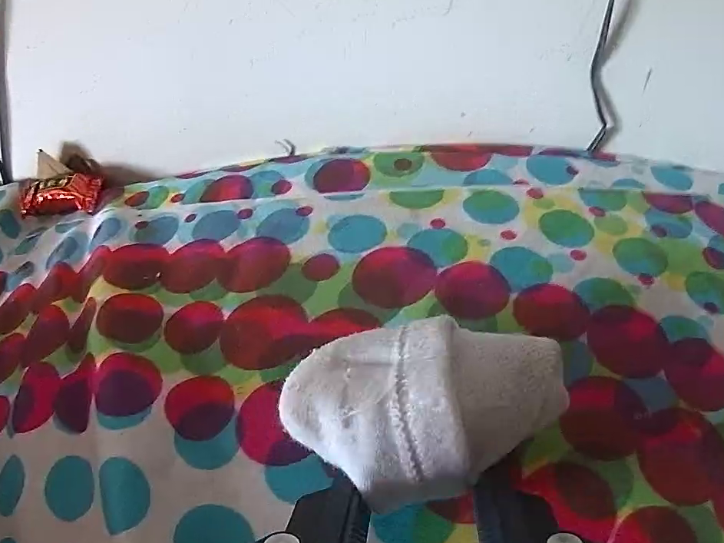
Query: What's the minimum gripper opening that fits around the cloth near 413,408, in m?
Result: approximately 0.042 meters
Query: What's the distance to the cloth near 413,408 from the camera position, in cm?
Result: approximately 9.9 centimeters
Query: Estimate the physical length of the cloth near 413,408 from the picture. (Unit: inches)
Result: approximately 2.6 inches
